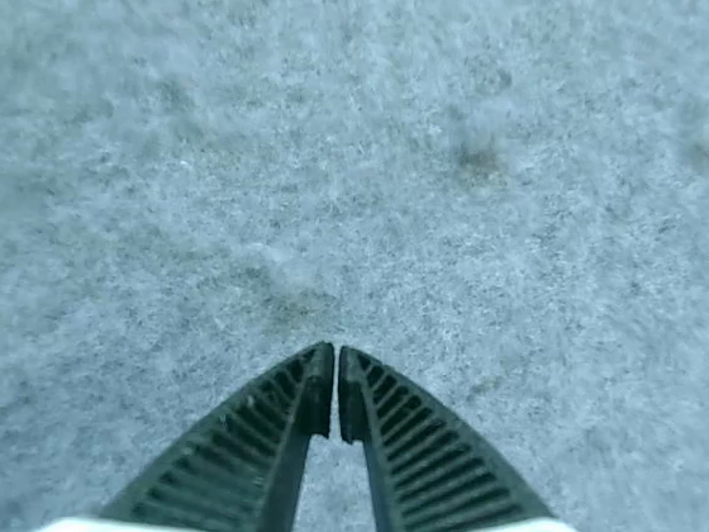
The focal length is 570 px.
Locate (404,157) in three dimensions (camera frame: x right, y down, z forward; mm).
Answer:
(17, -37, 195)

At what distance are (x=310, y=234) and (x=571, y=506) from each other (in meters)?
0.115

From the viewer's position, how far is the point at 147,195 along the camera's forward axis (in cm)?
17.4

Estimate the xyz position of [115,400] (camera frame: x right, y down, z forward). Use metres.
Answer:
(-0.064, 0.036, 0.158)

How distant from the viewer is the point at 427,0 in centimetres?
21.6

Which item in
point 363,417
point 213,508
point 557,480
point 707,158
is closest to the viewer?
point 213,508

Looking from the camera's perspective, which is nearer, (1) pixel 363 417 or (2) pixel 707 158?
(1) pixel 363 417

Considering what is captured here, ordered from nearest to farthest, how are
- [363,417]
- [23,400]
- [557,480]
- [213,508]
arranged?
1. [213,508]
2. [363,417]
3. [23,400]
4. [557,480]

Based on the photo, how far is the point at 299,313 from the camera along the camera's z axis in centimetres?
17.3

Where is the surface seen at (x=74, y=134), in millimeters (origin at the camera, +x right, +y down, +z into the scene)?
(-84, -39, 175)

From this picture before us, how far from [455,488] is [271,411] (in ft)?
0.119

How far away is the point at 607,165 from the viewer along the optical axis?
212mm

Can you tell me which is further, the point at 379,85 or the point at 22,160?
the point at 379,85

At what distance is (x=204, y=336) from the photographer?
0.546 feet

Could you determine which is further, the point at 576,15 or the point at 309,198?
the point at 576,15

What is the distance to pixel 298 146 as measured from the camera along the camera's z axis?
188mm

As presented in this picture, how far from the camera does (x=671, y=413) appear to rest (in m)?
0.189

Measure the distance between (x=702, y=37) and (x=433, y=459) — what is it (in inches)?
9.50

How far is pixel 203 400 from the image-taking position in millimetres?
162

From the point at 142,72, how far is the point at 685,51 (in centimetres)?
21.7

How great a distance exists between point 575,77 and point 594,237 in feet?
0.217

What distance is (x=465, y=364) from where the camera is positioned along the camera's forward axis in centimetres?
17.9

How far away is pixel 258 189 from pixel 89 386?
7.4 centimetres
